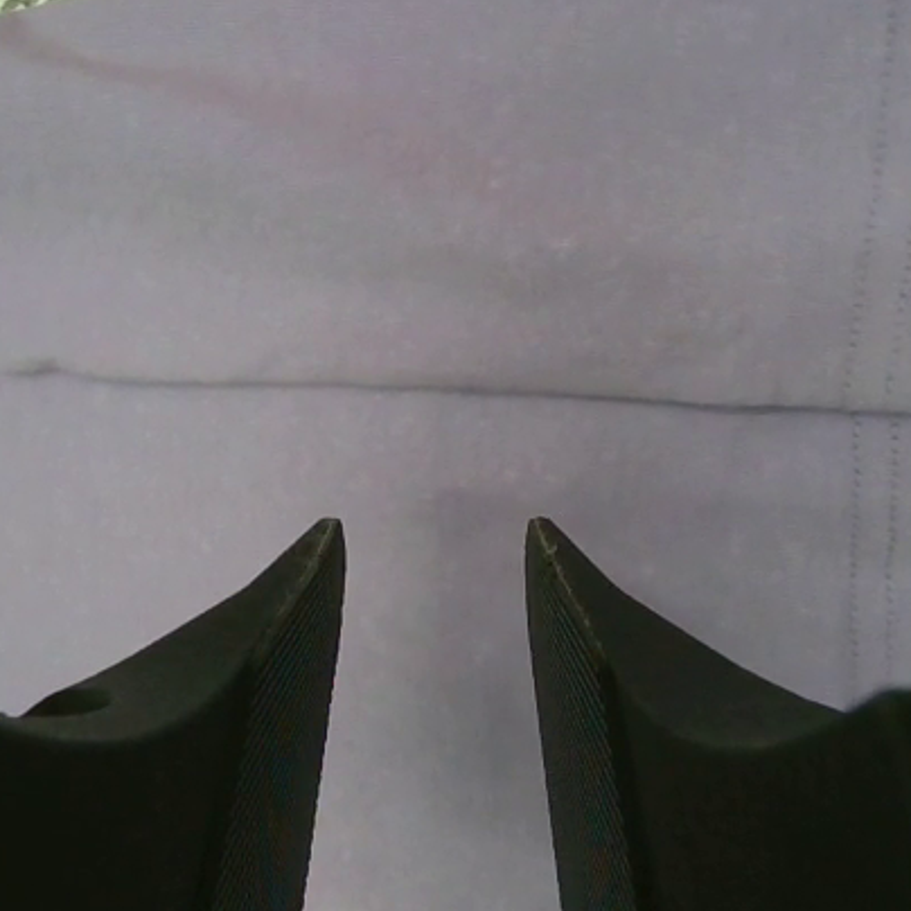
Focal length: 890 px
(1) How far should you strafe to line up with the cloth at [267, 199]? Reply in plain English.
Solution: 3.7 cm to the left or so.
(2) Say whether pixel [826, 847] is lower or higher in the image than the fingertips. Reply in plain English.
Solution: Pixel [826, 847] is lower in the image.
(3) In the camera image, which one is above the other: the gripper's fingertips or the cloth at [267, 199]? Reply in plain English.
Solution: The cloth at [267, 199] appears above the gripper's fingertips in the camera image.
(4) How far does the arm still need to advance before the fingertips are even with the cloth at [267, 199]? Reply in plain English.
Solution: 8.3 cm along the approach axis.
